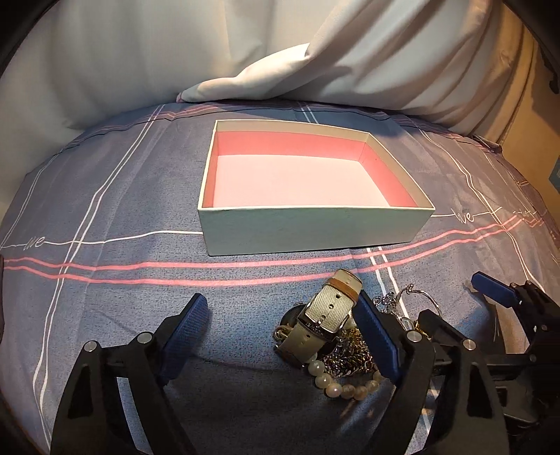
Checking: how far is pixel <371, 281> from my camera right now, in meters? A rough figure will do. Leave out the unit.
0.17

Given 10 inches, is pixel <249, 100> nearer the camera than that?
No.

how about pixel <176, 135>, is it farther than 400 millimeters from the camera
No.

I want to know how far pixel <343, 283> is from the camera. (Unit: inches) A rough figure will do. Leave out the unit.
4

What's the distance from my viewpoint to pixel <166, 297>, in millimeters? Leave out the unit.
135

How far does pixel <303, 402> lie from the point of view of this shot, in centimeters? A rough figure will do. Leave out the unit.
10

